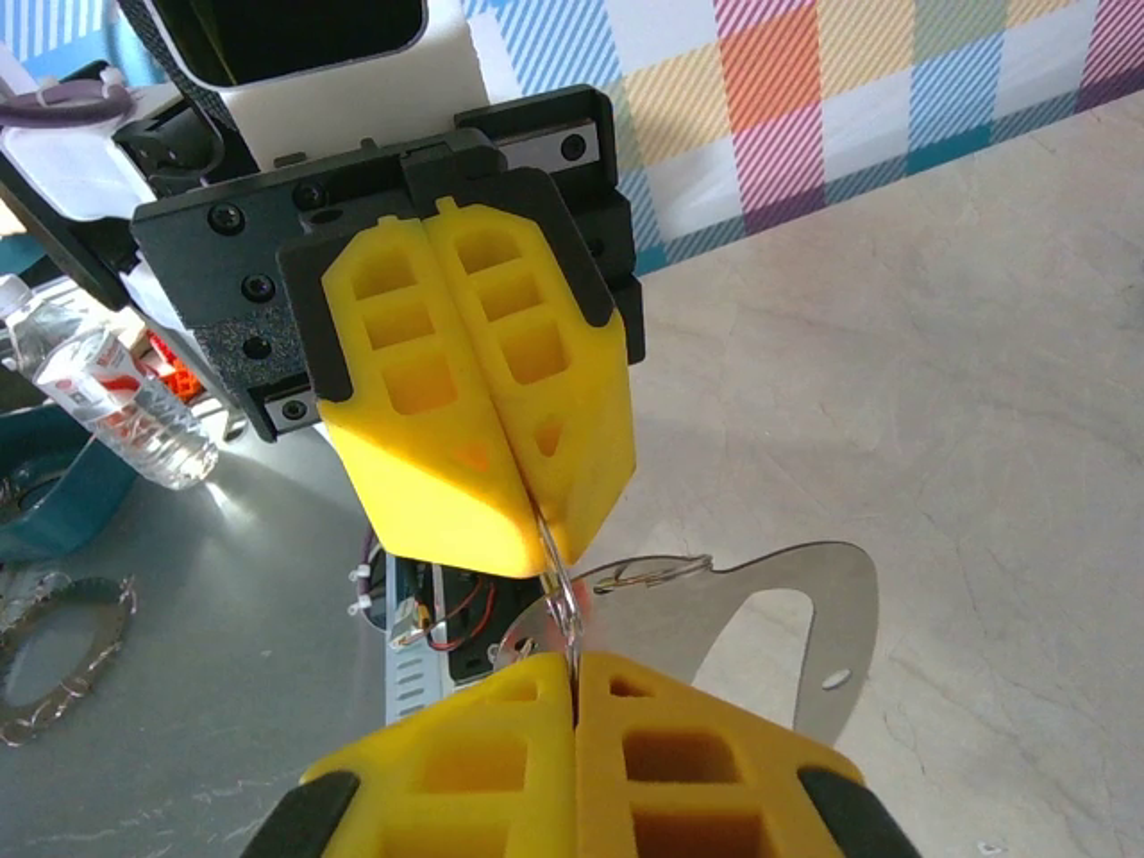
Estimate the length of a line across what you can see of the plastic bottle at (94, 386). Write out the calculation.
True size ≈ 7.0 cm
Edges: (72, 414), (126, 349)
Size in the image = √((126 − 72)² + (414 − 349)²) = 85 px
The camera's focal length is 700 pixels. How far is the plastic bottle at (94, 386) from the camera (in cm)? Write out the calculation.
Depth = focal length × true size / size in the image = 700 × 7.0 / 85 = 57.6 cm
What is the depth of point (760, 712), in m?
0.386
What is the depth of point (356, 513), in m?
0.584
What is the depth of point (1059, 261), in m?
0.536
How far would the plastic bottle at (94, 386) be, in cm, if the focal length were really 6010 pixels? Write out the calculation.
Depth = focal length × true size / size in the image = 6010 × 7.0 / 85 = 494.9 cm
